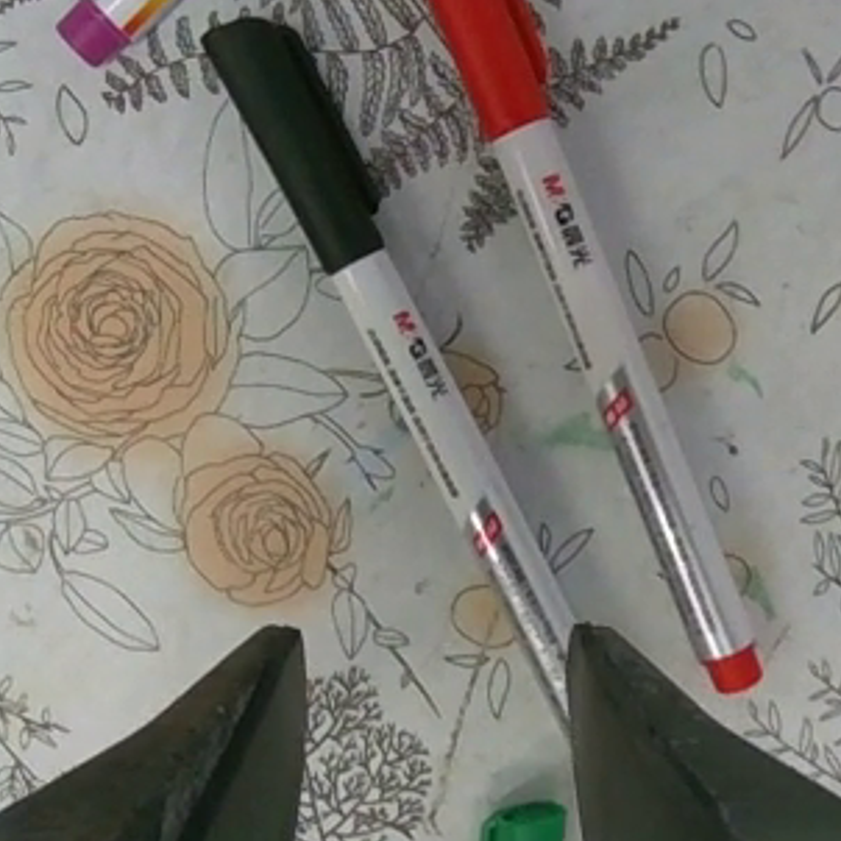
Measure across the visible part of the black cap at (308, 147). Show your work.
Actual size ≈ 4.1 cm
Endpoints: (241, 20), (364, 254)
Size in pixels = √((364 − 241)² + (254 − 20)²) = 264 px
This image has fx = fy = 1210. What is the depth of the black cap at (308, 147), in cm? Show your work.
Depth = focal length × actual size / size in pixels = 1210 × 4.1 / 264 = 18.8 cm
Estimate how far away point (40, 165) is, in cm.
20.0
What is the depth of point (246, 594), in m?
0.211
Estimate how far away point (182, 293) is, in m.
0.203
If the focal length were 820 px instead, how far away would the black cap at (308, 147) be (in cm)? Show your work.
Depth = focal length × actual size / size in pixels = 820 × 4.1 / 264 = 12.7 cm
